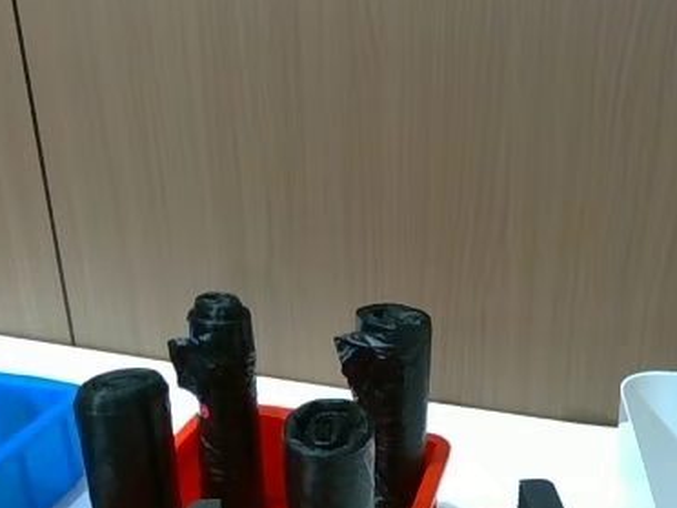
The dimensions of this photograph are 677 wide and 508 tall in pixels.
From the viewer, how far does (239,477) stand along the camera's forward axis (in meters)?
0.474

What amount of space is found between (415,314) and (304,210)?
0.772 feet

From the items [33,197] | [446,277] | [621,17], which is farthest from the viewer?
[33,197]

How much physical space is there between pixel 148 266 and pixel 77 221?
3.38 inches

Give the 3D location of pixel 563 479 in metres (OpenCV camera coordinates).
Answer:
(0.172, 0.173, 0.536)

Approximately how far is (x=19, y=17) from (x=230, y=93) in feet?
0.717

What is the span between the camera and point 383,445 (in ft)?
1.400

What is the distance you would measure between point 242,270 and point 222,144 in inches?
4.62

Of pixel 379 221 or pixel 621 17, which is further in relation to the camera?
pixel 379 221

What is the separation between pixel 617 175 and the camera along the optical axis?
1.767 ft

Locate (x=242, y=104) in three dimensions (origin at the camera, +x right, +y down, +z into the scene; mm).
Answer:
(-81, -127, 623)

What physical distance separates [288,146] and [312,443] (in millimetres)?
360

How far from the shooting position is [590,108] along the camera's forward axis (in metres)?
0.531

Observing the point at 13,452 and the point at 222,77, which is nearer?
the point at 13,452

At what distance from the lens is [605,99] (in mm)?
525

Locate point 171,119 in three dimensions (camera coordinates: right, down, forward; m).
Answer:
(-0.148, -0.120, 0.650)

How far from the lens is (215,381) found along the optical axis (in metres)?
0.450

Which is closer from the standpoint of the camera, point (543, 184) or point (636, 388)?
point (636, 388)

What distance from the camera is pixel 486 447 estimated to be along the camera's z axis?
22.80 inches

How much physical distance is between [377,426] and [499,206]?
233 mm

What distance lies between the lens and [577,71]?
52.6 cm

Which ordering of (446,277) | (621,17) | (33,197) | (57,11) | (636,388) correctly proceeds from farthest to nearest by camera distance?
(33,197)
(57,11)
(446,277)
(621,17)
(636,388)

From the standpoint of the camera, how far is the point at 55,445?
51.3 centimetres
